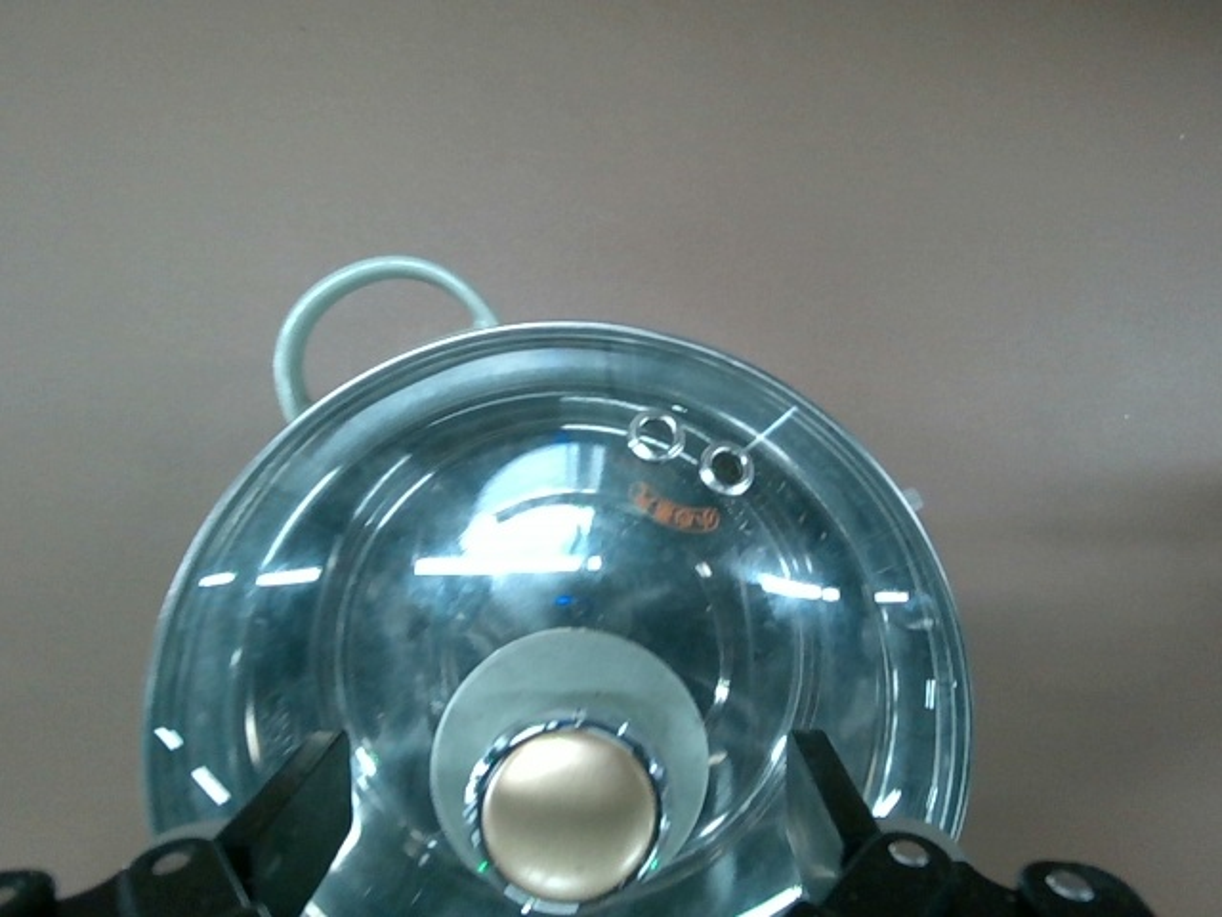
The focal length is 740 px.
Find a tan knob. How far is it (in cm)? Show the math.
Position in the image: (568, 818)
Edge pixels: (482, 815), (657, 815)
Span in pixels = 657 - 482 = 175 px
Actual span: about 3.8 cm
Depth = focal length * actual span / span in pixels = 740 * 3.8 / 175 = 16.1 cm
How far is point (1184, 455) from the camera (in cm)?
37.1
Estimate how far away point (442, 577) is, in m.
0.249
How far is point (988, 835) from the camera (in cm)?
36.2
